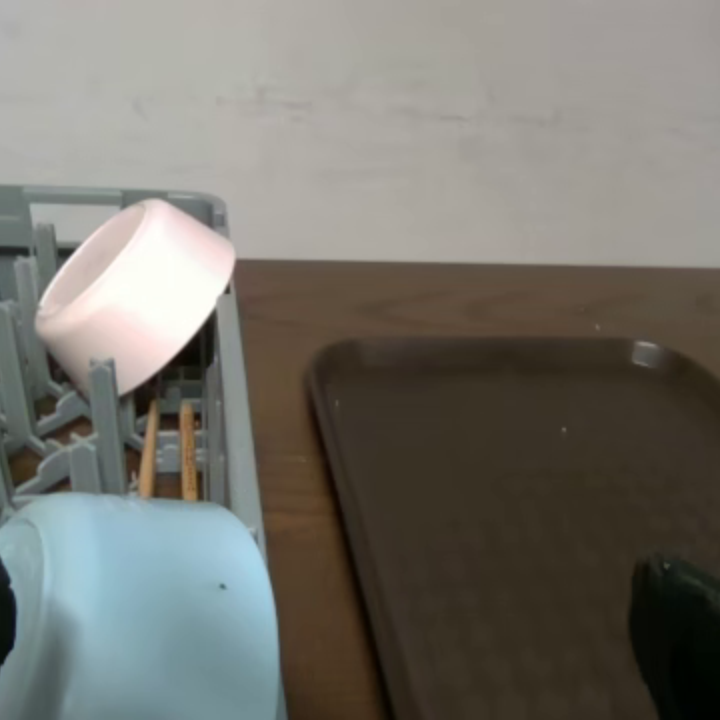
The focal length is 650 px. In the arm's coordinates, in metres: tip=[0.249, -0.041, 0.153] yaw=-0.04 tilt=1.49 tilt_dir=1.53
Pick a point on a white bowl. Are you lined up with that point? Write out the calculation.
White bowl: pixel (137, 289)
Where the gripper would land, going straight down: below the image
Offset right in the image ≈ -0.082 m
Offset up in the image ≈ 0.222 m
Image right, in the arm's axes = (cos(yaw), sin(yaw)) = (cos(-0.04), sin(-0.04)) = (0.999, -0.040)
Image up, in the arm's axes = (-sin(yaw), cos(yaw)) = (0.040, 0.999)
Move = offset right × image right + offset up × image up = -0.082 × (0.999, -0.040) + 0.222 × (0.040, 0.999) = (-0.073, 0.225) m
Goal = tip + move = (0.249, -0.041) + (-0.073, 0.225) = (0.176, 0.184) m
Length of the move = √((-0.073)² + 0.225²) = 0.237 m
Lined up (within 0.02 m)? 0.237 ≥ 0.02, so no
